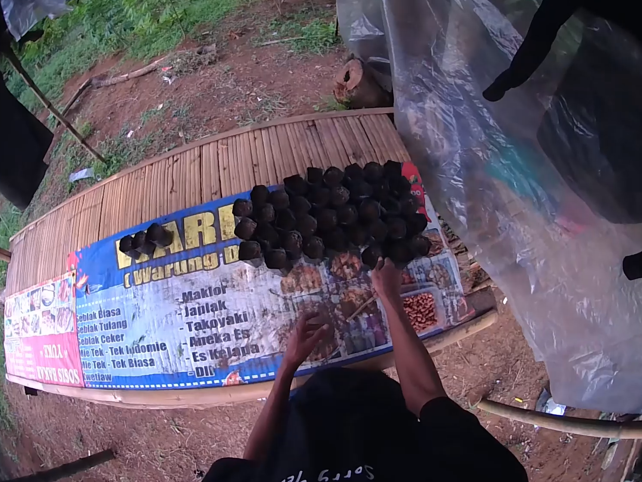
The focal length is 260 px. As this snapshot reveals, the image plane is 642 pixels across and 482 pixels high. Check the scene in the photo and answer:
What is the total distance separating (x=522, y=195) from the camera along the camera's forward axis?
76.4cm

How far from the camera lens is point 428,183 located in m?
1.039

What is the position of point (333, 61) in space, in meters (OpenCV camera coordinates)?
(0.151, -2.186, 2.682)

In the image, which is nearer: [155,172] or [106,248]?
[106,248]

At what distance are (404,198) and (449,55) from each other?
0.545 meters

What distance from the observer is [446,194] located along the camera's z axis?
0.999m

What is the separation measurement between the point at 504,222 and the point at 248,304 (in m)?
0.977

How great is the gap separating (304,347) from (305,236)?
0.942 feet

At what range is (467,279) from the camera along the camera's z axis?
56.98 inches

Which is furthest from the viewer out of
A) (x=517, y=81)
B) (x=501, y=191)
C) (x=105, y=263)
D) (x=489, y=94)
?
(x=501, y=191)

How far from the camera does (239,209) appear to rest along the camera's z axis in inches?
28.27

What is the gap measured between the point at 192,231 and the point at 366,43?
1.086m

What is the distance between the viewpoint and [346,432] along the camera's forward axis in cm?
31.3

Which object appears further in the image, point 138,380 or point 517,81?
point 138,380

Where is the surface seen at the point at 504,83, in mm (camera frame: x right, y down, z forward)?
(398, -344, 391)

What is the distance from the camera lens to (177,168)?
2.830ft

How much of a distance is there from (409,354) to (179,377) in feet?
2.087

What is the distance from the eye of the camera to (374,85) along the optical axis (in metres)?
1.036

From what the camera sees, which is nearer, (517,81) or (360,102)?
(517,81)

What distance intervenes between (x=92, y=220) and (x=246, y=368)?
894 millimetres

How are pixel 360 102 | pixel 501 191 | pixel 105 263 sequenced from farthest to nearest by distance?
1. pixel 360 102
2. pixel 501 191
3. pixel 105 263

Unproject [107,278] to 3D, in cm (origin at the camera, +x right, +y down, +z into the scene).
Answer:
(-77.0, 13.2, 71.7)

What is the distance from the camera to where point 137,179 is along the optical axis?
0.857m
